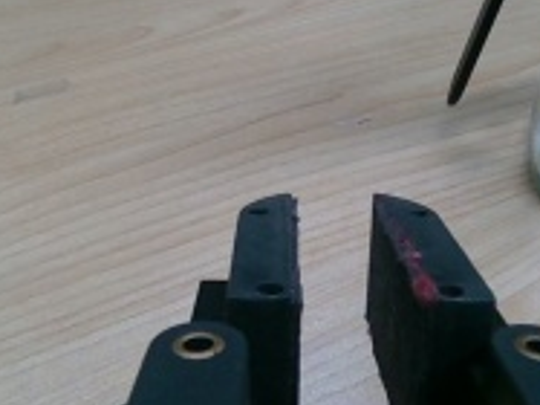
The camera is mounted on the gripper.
1. Say which is more distant from the camera: the point at (197,264) or the point at (301,41).
The point at (301,41).
2. Who is nearer to the camera, the point at (90,403) or the point at (134,284)?
The point at (90,403).
3. What's the distance to the point at (538,24) from the camera position?
~32 centimetres.
4. Tell me: the point at (373,82) or the point at (506,186), which is nearer the camera?
The point at (506,186).
5. Next, the distance between the point at (90,403) and the point at (373,82).
~18 centimetres.
